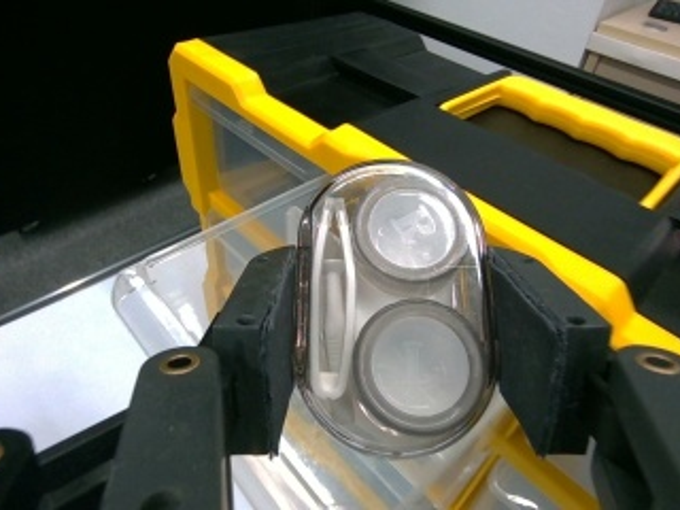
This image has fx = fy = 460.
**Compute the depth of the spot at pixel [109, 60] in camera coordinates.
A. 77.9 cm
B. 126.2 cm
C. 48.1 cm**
B

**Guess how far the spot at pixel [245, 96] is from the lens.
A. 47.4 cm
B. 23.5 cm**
B

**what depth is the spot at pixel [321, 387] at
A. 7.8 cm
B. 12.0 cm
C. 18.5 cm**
A

